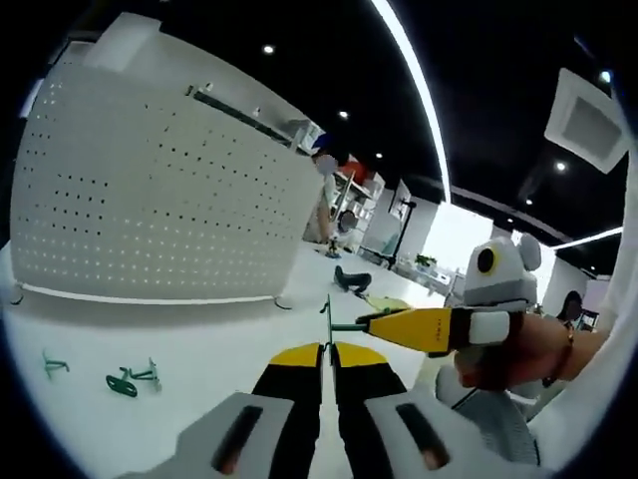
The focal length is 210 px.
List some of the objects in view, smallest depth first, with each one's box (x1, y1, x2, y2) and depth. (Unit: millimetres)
- black object: [478, 248, 495, 273], 154 mm
- yellow-green cloth: [366, 296, 411, 311], 836 mm
- black object: [334, 265, 372, 295], 933 mm
- black object: [192, 91, 308, 157], 1478 mm
- green potted plant: [415, 254, 437, 268], 3691 mm

